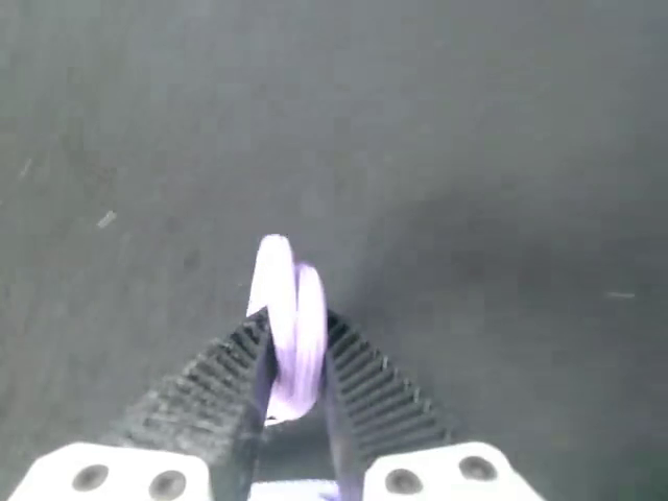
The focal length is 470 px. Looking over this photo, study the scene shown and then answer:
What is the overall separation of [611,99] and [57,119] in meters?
0.226

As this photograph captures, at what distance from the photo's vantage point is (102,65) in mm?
204

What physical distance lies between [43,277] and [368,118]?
15.9 cm

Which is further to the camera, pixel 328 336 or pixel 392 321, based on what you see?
pixel 392 321

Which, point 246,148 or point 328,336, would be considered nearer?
point 328,336

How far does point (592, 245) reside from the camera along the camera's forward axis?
183 millimetres

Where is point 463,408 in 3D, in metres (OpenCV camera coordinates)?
(0.055, 0.066, 0.192)

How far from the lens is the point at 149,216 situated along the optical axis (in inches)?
8.05

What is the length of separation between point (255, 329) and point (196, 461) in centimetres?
4.2

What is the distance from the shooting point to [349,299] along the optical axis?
0.195 metres

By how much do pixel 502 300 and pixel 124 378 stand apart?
16.4 centimetres

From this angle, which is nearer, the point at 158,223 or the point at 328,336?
the point at 328,336

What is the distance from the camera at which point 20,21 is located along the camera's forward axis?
20.8 centimetres

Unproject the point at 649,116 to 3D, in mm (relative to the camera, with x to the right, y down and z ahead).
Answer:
(120, -48, 177)

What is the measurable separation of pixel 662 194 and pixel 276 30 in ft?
0.533

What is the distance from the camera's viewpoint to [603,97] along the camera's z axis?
17.9cm

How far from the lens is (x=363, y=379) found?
10.0 cm

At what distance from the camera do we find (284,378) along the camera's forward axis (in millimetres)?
117

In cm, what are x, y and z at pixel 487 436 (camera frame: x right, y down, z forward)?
(6.4, 7.7, 19.1)

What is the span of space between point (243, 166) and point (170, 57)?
0.055m

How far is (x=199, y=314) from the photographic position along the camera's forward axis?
204mm
